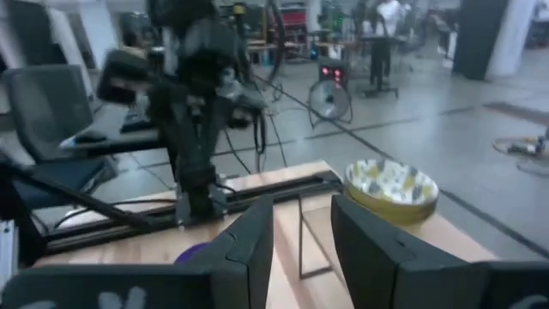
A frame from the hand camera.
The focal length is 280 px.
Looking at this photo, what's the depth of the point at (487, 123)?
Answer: 350 cm.
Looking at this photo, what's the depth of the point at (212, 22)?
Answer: 29 cm.
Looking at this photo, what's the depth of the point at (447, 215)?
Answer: 203 cm.
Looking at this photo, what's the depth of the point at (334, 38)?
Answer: 498 cm.
